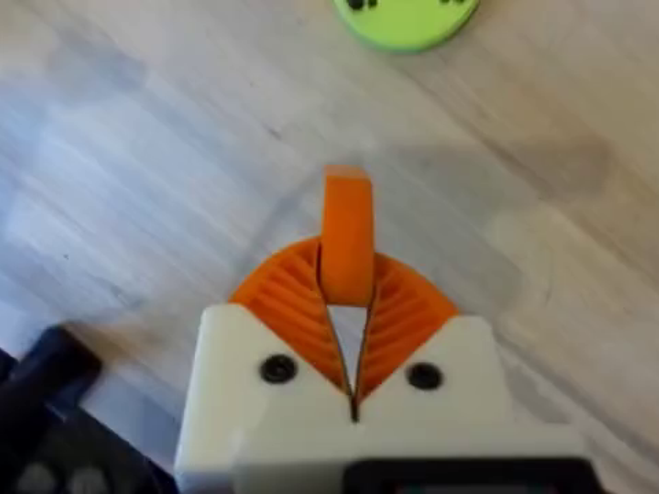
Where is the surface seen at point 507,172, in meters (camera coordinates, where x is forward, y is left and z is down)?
(0.310, -0.111, -0.047)

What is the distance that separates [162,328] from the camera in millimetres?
350

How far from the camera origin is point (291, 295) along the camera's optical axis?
169mm

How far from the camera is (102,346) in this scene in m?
0.355

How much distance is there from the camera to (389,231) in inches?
12.75

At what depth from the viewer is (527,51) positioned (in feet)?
0.961

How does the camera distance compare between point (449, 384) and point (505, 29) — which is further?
point (505, 29)

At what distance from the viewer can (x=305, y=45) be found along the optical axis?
0.990 feet

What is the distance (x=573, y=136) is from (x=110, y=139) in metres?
0.290

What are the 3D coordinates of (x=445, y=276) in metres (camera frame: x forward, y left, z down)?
(0.327, -0.076, 0.019)

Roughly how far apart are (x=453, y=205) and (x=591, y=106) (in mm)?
100

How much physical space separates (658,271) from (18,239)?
422 mm

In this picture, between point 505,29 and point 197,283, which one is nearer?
point 505,29

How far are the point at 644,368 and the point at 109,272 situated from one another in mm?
364

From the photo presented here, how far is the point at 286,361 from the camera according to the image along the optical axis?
0.464 feet

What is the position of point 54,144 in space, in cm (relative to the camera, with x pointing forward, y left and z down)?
(32.9, 17.8, -6.6)

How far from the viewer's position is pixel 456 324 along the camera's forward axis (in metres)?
0.156

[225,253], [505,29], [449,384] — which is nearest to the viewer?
[449,384]

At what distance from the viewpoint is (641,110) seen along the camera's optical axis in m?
0.296

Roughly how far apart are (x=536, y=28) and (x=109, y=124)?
0.880ft

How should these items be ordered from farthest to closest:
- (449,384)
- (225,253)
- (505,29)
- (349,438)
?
(225,253) → (505,29) → (449,384) → (349,438)

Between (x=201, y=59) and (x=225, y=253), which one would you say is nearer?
(x=201, y=59)

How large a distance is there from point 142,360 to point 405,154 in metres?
0.229
